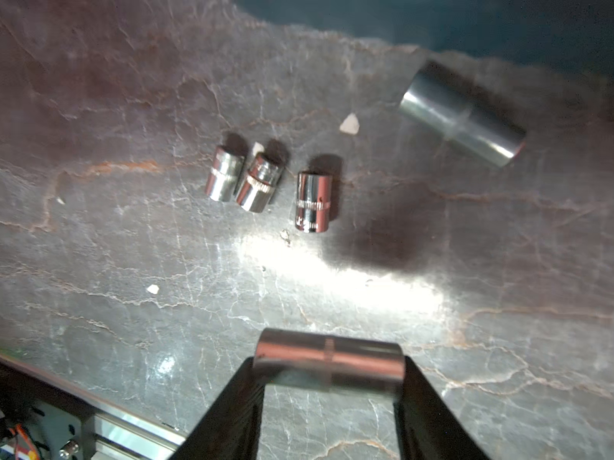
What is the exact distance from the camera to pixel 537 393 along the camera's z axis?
0.423 ft

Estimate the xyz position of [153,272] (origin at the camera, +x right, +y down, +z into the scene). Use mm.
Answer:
(-99, 26, 176)

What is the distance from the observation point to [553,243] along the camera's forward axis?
0.109m

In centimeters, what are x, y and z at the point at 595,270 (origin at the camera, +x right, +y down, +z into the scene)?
(13.0, 1.7, 10.8)

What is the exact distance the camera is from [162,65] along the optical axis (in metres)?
0.137

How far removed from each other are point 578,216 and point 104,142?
246 millimetres

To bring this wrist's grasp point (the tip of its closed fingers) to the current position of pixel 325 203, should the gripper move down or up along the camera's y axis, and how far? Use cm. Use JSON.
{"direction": "up", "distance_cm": 6.1}

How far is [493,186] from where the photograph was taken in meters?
0.110

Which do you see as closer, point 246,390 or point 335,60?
point 246,390

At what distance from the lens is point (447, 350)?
0.136 m

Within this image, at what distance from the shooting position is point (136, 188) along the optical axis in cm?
16.2

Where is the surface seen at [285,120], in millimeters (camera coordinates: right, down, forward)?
(-10, -50, 128)

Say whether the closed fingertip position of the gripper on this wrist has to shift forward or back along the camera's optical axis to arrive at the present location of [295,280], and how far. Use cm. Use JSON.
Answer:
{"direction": "forward", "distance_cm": 5.3}

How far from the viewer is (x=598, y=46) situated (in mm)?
86

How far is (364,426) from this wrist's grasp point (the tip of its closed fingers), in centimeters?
10.1

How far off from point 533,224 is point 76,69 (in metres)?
0.248

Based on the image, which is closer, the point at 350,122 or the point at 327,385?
the point at 327,385

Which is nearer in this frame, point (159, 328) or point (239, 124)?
point (239, 124)

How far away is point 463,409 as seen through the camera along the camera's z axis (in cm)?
14.3

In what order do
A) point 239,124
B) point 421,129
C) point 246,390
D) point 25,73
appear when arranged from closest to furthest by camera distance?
point 246,390, point 421,129, point 239,124, point 25,73

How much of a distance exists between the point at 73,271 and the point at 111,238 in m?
0.048

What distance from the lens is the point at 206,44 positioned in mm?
128

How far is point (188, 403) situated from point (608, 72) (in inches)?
11.46

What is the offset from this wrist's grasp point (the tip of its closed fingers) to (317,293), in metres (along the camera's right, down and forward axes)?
(-0.001, -0.015, 0.052)

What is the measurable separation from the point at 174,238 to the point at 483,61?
180 millimetres

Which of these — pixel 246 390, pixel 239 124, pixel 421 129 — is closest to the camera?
pixel 246 390

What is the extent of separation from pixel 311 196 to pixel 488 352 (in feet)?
0.393
